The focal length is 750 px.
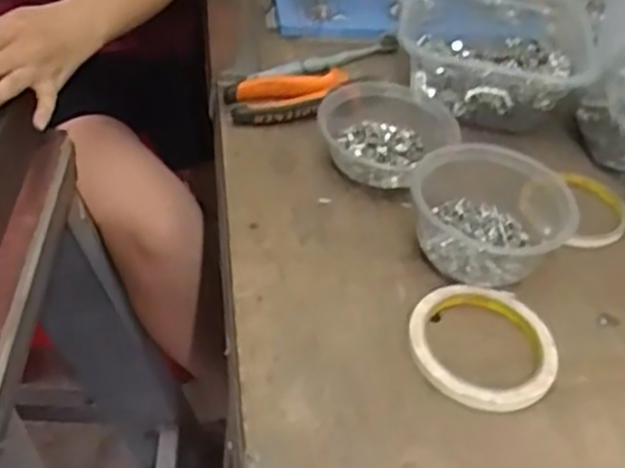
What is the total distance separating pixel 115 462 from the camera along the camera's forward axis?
1.160 meters

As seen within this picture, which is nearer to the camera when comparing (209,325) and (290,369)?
(290,369)

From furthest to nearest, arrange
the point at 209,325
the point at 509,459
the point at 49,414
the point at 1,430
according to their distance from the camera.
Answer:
the point at 49,414 > the point at 209,325 > the point at 1,430 > the point at 509,459

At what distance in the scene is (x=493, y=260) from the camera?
0.552 metres

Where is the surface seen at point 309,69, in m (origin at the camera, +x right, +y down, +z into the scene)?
(-0.003, -0.158, 0.722)

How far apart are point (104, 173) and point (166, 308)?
0.581 ft

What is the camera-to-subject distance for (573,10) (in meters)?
0.826

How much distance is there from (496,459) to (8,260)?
380 mm

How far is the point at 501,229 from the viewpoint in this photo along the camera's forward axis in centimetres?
58.1

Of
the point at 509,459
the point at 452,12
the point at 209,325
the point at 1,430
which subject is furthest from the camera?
the point at 209,325

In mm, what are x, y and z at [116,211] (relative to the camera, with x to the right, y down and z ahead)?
(-192, -22, 734)

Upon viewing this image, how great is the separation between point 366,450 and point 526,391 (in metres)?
0.116

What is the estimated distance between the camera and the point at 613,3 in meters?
0.627

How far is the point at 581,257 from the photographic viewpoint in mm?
592

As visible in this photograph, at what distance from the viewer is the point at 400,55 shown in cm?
76.4

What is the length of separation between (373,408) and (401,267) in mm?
129

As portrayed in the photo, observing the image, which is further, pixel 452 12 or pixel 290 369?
pixel 452 12

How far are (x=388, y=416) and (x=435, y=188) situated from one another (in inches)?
7.38

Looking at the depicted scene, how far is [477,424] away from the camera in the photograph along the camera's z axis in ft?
1.553

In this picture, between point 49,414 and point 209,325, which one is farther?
point 49,414

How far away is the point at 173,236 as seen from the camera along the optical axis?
74.2cm

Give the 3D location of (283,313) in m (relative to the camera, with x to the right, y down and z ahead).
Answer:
(-0.020, 0.054, 0.517)

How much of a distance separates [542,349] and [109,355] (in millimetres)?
571
